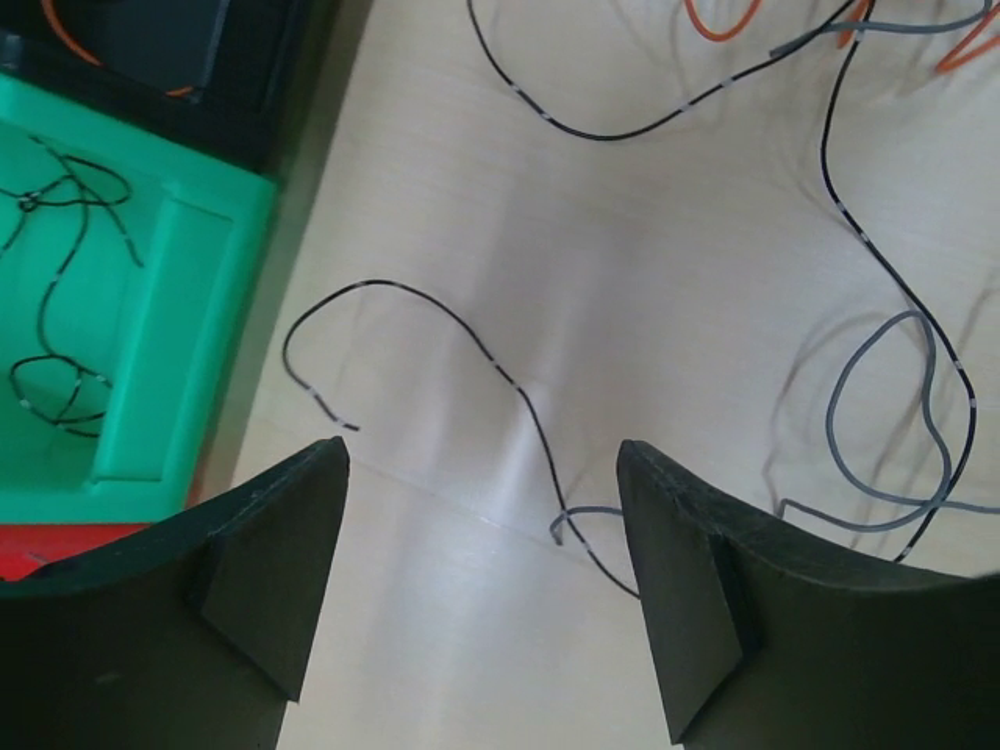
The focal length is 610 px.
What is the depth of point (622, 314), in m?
0.202
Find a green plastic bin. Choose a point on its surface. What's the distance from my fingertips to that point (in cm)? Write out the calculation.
Where the fingertips would meet: pixel (480, 450), depth ≈ 14.9 cm
Green plastic bin: pixel (153, 327), depth ≈ 18.4 cm
Ahead = object depth − fingertip depth = 18.4 − 14.9 = 3.5 cm
Right of the fingertips ≈ -10.1 cm
Down from the fingertips ≈ -3.3 cm
Total distance = √(ahead² + right² + down²) = √(3.5² + (-10.1)² + (-3.3)²) = 11.2 cm
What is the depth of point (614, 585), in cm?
21.3
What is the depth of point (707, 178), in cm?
19.2
